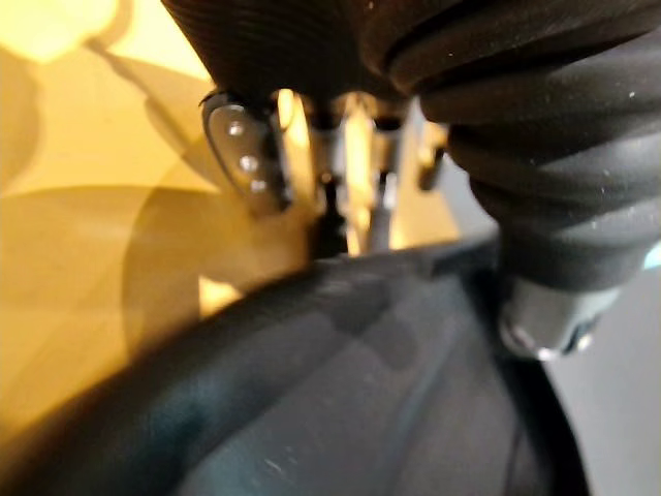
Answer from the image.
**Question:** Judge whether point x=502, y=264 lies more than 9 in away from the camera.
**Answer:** no

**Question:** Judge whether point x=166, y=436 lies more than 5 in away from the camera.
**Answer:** no

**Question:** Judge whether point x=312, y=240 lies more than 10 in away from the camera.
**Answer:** no

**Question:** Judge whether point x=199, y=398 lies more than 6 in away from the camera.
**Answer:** no

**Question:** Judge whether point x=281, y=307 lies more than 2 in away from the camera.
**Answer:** yes

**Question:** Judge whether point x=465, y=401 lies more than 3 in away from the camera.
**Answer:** yes

